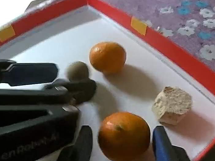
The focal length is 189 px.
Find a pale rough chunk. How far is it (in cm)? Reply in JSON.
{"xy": [173, 101], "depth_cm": 13.5}
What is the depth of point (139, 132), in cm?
10.7
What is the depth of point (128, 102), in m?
0.158
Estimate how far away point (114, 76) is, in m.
0.176
